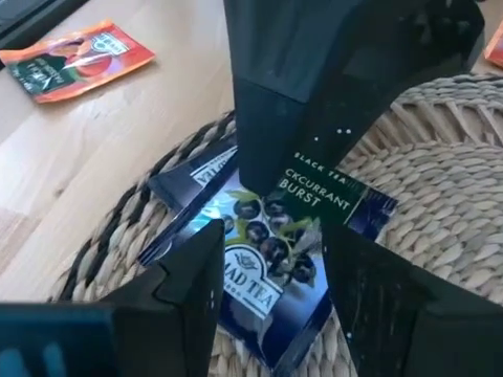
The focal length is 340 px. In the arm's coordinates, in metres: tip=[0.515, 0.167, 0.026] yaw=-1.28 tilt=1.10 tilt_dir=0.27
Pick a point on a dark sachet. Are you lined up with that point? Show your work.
Dark sachet: pixel (276, 303)
Spot straight below the gripper: (271, 272)
Error right in the picture ≈ 0.001 m
Error up in the picture ≈ -0.010 m
Picture right, in the arm's axes = (cos(yaw), sin(yaw)) = (cos(-1.28), sin(-1.28)) = (0.287, -0.958)
Picture up, in the arm's axes = (-sin(yaw), cos(yaw)) = (0.958, 0.287)
Move = error right × picture right + error up × picture up = 0.001 × (0.287, -0.958) + (-0.010) × (0.958, 0.287) = (-0.009, -0.004) m
Goal = tip + move = (0.515, 0.167) + (-0.009, -0.004) = (0.506, 0.163) m
Distance to move = √((-0.009)² + (-0.004)²) = 0.010 m
Lined up (within 0.02 m)? 0.010 < 0.02, so yes
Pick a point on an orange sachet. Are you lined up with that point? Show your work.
Orange sachet: pixel (70, 63)
Spot straight below the gripper: (271, 272)
Error right in the picture ≈ -0.114 m
Error up in the picture ≈ 0.134 m
Picture right, in the arm's axes = (cos(yaw), sin(yaw)) = (cos(-1.28), sin(-1.28)) = (0.287, -0.958)
Picture up, in the arm's axes = (-sin(yaw), cos(yaw)) = (0.958, 0.287)
Move = error right × picture right + error up × picture up = -0.114 × (0.287, -0.958) + 0.134 × (0.958, 0.287) = (0.096, 0.148) m
Goal = tip + move = (0.515, 0.167) + (0.096, 0.148) = (0.611, 0.315) m
Distance to move = √(0.096² + 0.148²) = 0.176 m
Lined up (within 0.02 m)? 0.176 ≥ 0.02, so no
